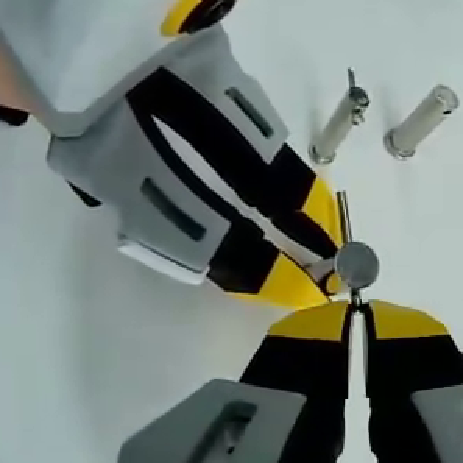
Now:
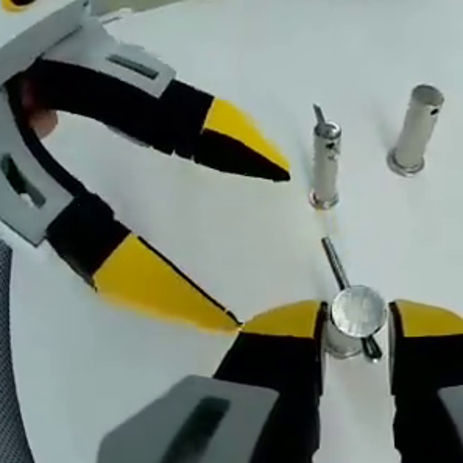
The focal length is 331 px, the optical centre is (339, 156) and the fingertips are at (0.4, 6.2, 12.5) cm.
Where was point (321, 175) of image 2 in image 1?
[331, 133]
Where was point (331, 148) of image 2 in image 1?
[356, 114]
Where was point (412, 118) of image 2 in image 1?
[424, 109]
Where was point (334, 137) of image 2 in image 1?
[362, 105]
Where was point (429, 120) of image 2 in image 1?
[438, 118]
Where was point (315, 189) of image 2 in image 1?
[317, 143]
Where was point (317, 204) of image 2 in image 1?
[314, 158]
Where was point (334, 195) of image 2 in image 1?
[332, 154]
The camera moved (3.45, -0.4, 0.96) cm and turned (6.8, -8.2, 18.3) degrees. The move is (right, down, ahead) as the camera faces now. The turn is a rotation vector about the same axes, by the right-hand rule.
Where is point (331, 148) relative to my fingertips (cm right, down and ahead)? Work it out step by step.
In image 1: (356, 114)
Lens distortion: small
With the camera's turn undone = (356, 114) rotated by (-6.8, 8.2, -18.3) degrees = (395, 142)
Parallax in x = 395 − 331 = 64 px
Pixels from centre = 395 − 339 = 56 px
Depth = (focal length × move right − pixels from centre × move ahead) / parallax = (331 × 3.45 − 56 × 0.96) / 64 = (1141.95 − 53.76) / 64 = 1088.19 / 64 = 17.0 cm
Right of the camera = (x − centre x) × depth / focal length = (331 − 339) × 17.0 / 331 = -0.4 cm
Down from the camera = (y − centre y) × depth / focal length = (148 − 156) × 17.0 / 331 = -0.4 cm
From the fingertips = (right, down, depth) − fingertips = (-0.4, -0.4, 17.0) − (0.4, 6.2, 12.5) = (-0.8, -6.6, 4.5) cm
Between the fingers? no
